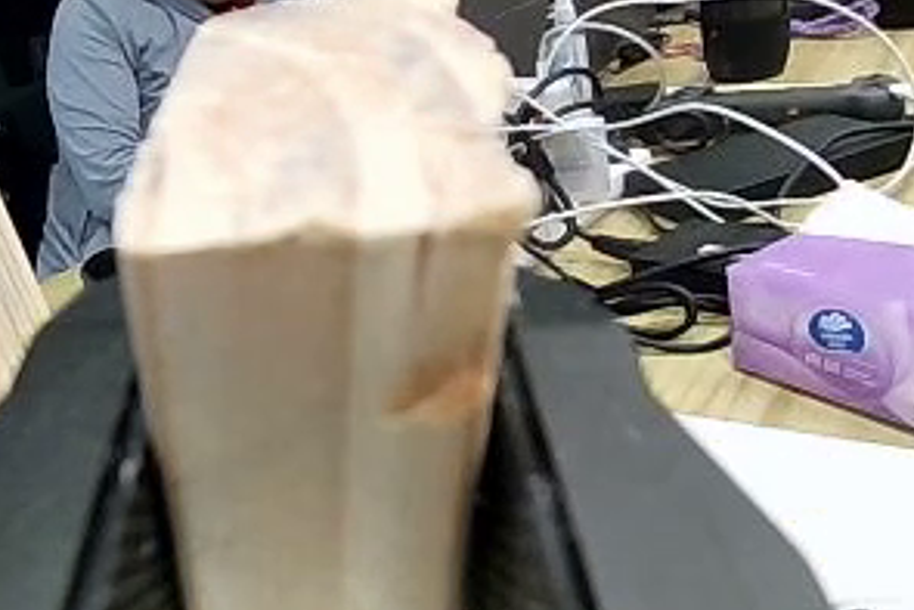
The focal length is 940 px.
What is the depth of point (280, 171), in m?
0.064
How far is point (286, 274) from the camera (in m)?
0.060
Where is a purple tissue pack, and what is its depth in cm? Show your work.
Location: (900, 332)
Edges: (901, 426), (908, 246)
Apparent size = sqrt((908 - 901)**2 + (426 - 246)**2) = 180 px
True size ~ 8.3 cm
Depth = focal length * true size / apparent size = 940 * 8.3 / 180 = 43.3 cm
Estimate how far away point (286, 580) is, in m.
0.073
